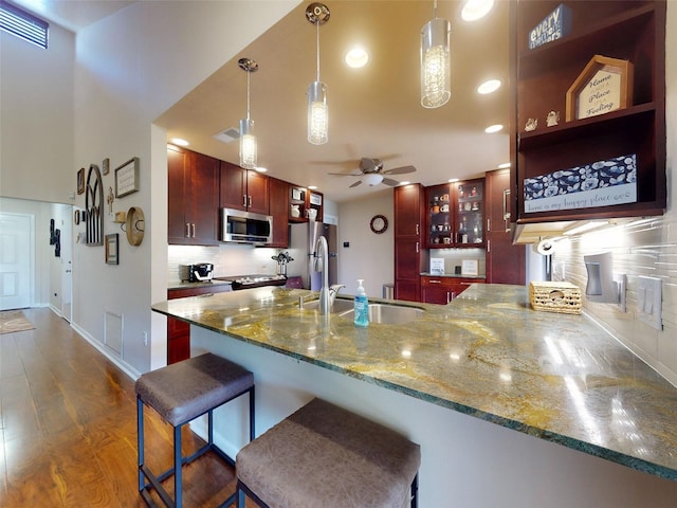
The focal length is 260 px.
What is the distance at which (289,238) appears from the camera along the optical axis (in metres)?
4.53

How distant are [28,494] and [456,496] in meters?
2.07

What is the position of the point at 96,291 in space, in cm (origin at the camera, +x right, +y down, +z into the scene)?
(-302, 47, 327)

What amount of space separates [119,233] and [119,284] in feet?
1.75

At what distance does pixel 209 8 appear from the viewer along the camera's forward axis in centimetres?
174

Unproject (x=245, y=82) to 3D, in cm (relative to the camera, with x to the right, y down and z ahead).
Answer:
(-61, -113, 172)

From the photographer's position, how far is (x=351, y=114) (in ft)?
6.94

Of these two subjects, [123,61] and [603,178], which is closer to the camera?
[603,178]

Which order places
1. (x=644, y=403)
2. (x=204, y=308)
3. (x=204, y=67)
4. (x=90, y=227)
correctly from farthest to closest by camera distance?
(x=90, y=227) > (x=204, y=67) > (x=204, y=308) > (x=644, y=403)

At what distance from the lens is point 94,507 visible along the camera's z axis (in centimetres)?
128

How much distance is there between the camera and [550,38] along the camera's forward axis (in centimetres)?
82

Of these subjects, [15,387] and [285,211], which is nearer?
[15,387]

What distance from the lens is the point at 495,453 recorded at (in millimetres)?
777

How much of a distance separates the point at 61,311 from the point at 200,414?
5907 millimetres

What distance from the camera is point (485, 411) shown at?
51 centimetres

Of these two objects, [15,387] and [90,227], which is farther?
[90,227]

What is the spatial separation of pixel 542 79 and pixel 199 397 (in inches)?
71.9

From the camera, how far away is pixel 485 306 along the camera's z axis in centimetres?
148

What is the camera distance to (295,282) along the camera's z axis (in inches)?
165

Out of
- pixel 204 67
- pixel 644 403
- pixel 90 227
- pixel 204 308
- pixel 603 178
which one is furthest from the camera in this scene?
pixel 90 227

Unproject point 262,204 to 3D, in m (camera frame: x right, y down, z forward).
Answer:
(-1.10, -0.72, 3.82)

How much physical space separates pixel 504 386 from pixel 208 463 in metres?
1.73

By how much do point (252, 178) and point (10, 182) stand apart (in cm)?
349
